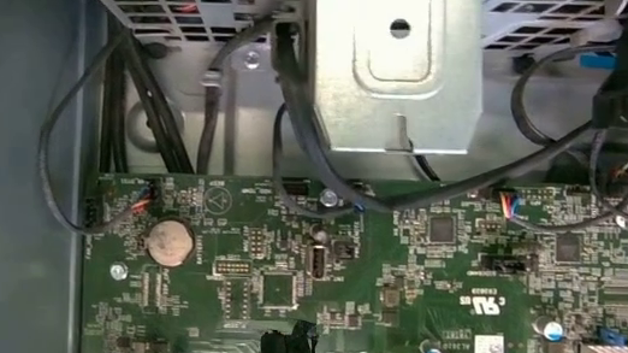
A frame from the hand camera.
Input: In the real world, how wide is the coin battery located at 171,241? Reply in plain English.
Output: In reality, the coin battery located at 171,241 is 2.2 cm wide.
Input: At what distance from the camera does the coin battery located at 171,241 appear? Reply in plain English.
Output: The coin battery located at 171,241 sits 21.2 cm from the camera.
